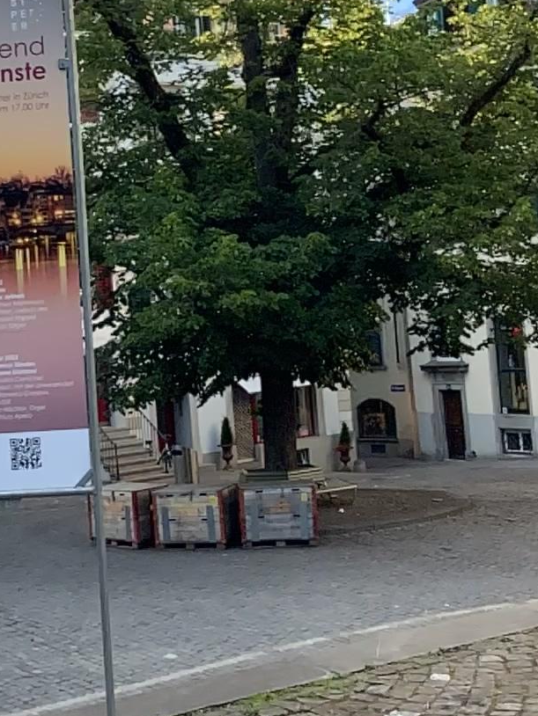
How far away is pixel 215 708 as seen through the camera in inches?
191

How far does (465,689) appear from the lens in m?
4.96

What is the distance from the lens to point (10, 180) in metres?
3.56

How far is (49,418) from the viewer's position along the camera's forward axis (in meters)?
3.57

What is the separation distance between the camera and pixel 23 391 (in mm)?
3596

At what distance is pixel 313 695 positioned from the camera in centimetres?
494

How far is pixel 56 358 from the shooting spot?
3.58 metres

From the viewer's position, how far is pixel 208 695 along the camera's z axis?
490cm
